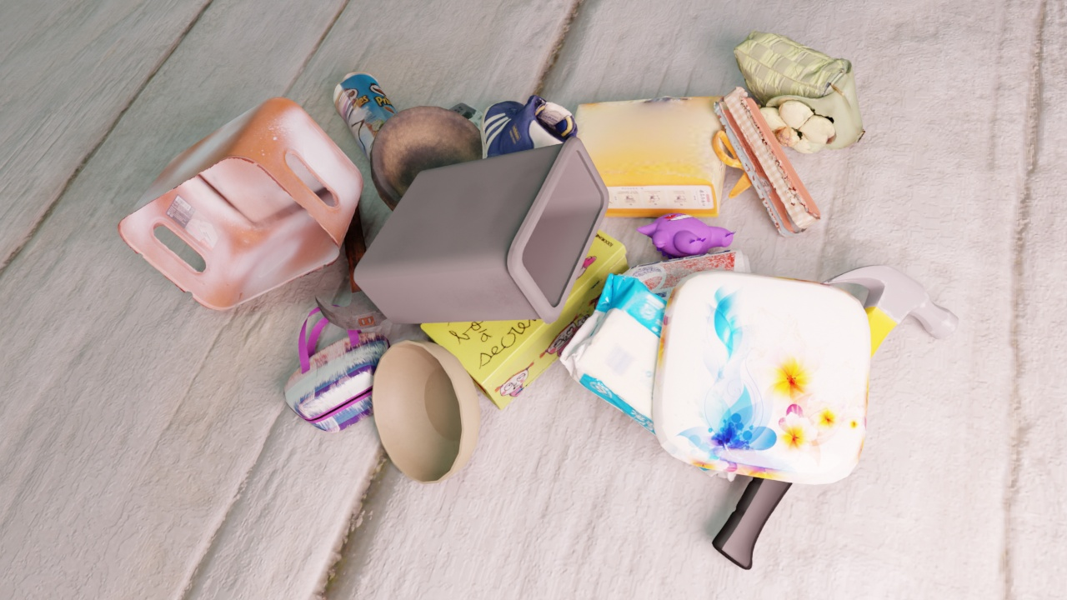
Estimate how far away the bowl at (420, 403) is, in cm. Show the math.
Edge pixels: (426, 341), (426, 483)
Actual span ≈ 15.1 cm
Apparent span = 483 − 341 = 142 px
Focal length ≈ 760 px
Distance from the camera = focal length × actual span ÷ apparent span = 760 × 15.1 ÷ 142 = 80.8 cm
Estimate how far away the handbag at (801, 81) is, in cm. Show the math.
Edge pixels: (738, 44), (862, 135)
Actual span ≈ 18.6 cm
Apparent span = √((862 − 738)² + (135 − 44)²) = 154 px
Distance from the camera = focal length × actual span ÷ apparent span = 760 × 18.6 ÷ 154 = 91.8 cm
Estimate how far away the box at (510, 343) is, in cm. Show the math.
Edge pixels: (471, 377), (618, 240)
Actual span ≈ 22.9 cm
Apparent span = √((618 − 471)² + (377 − 240)²) = 201 px
Distance from the camera = focal length × actual span ÷ apparent span = 760 × 22.9 ÷ 201 = 86.6 cm
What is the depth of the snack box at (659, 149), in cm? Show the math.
Edge pixels: (578, 128), (723, 128)
Actual span ≈ 18.1 cm
Apparent span = 723 − 578 = 145 px
Distance from the camera = focal length × actual span ÷ apparent span = 760 × 18.1 ÷ 145 = 94.9 cm
